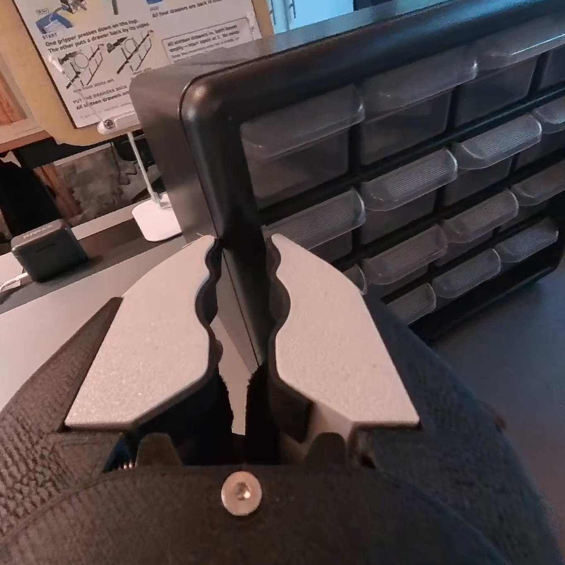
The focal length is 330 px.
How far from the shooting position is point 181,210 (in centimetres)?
18.4

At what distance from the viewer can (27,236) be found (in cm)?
40.6

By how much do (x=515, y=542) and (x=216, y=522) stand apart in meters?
0.04

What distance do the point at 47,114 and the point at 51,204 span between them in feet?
5.85

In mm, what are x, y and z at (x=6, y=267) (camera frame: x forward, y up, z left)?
(475, 23, 438)

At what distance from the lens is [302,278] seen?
10.2 centimetres

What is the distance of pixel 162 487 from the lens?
50 mm

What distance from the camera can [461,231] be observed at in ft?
0.70

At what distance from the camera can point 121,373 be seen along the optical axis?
0.229 feet

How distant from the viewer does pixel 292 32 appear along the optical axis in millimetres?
174

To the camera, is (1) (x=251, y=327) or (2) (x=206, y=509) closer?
(2) (x=206, y=509)

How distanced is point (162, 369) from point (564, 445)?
24.3 centimetres

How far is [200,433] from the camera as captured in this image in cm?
23.8

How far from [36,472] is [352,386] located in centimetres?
6.0

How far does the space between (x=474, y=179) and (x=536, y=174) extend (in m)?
0.06

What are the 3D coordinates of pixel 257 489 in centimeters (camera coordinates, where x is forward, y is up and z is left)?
(5.2, -3.1, 0.4)

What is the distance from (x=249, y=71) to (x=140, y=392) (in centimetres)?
10.0

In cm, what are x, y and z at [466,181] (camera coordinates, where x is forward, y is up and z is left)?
(20.5, 6.0, -10.5)

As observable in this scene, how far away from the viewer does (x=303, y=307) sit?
92 millimetres
